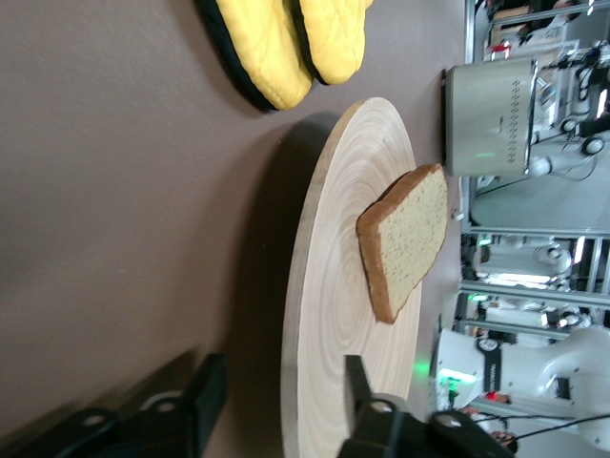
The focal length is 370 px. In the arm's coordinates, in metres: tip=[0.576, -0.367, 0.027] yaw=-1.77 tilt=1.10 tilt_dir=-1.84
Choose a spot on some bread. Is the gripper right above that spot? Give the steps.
Bread: at (401, 229)
Where the gripper would land: (284, 373)
Offset right in the image ≈ 0.155 m
Offset up in the image ≈ 0.045 m
Image right, in the arm's axes = (cos(yaw), sin(yaw)) = (cos(-1.77), sin(-1.77)) = (-0.198, -0.980)
Image up, in the arm's axes = (-sin(yaw), cos(yaw)) = (0.980, -0.198)
Move = offset right * image right + offset up * image up = 0.155 * (-0.198, -0.980) + 0.045 * (0.980, -0.198) = (0.013, -0.161) m
Goal = tip + move = (0.576, -0.367) + (0.013, -0.161) = (0.589, -0.528) m
Length of the move = sqrt(0.013^2 + (-0.161)^2) = 0.162 m
Lined up (within 0.02 m)? 0.162 >= 0.02, so no
